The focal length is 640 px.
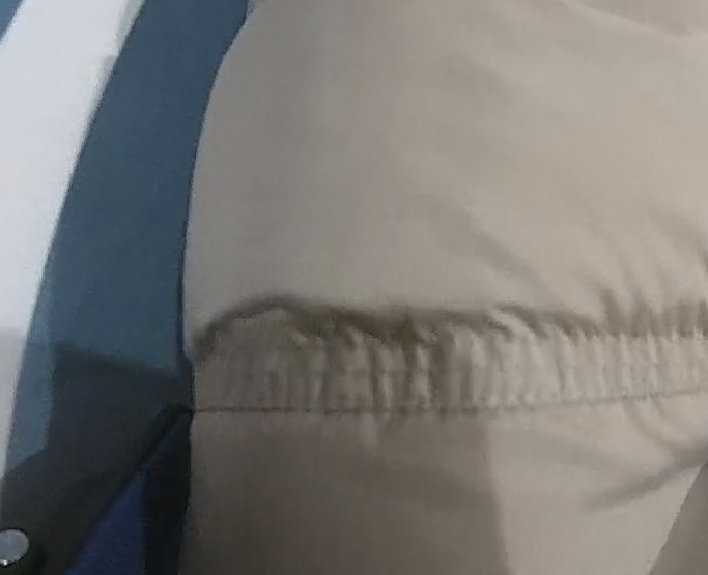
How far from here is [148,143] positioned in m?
0.140

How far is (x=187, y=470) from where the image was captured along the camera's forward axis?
0.356ft

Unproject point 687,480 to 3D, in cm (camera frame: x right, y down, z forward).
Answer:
(5.5, 3.4, 9.4)

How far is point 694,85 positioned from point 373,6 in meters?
0.061

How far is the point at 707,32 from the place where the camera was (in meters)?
0.104

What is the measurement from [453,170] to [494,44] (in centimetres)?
2.4

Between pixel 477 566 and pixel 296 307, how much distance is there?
0.150 ft

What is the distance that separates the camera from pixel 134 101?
13.9cm

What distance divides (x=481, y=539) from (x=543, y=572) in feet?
0.038

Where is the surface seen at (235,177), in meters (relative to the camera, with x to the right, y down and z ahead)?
(-0.021, -0.018, 0.107)

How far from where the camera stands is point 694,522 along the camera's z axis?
0.092 meters

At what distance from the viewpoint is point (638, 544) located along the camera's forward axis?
8.9cm

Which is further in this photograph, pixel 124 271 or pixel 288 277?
pixel 124 271

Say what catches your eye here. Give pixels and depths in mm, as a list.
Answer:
- folded beige puffer jacket [531, 201]: 91 mm

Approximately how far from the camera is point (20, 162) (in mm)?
119

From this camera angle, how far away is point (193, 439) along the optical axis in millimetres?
109
